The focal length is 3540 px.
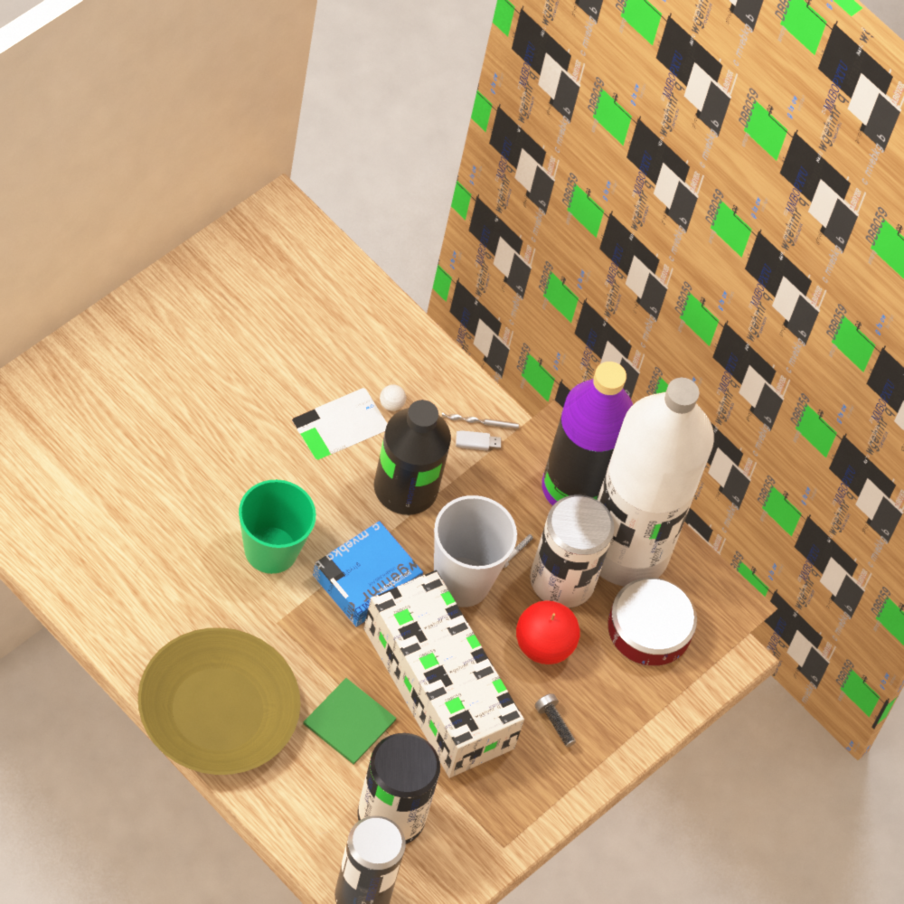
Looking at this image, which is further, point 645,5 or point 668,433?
point 645,5

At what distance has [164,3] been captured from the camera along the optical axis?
325.9cm

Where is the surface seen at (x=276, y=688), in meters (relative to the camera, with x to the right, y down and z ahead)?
(-0.170, 0.229, 3.428)

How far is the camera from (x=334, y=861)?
11.021ft

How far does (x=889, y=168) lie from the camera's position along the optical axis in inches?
137.50

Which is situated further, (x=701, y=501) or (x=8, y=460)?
(x=701, y=501)

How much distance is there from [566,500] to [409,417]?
0.17 m

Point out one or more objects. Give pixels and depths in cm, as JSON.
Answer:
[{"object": "plate", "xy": [219, 701], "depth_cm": 342.3}, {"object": "box", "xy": [443, 673], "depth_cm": 339.4}]

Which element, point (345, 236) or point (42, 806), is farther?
point (42, 806)

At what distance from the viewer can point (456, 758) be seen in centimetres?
337.6

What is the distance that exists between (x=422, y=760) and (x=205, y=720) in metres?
0.24

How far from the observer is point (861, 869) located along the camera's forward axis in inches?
164.44

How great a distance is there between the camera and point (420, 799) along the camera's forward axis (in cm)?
328.5

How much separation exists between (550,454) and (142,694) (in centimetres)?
47.9

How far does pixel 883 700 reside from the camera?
411.3 cm

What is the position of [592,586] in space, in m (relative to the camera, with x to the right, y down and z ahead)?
(0.139, 0.133, 3.502)

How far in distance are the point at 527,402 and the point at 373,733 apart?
3.325ft

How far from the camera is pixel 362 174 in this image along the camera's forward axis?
15.016 feet
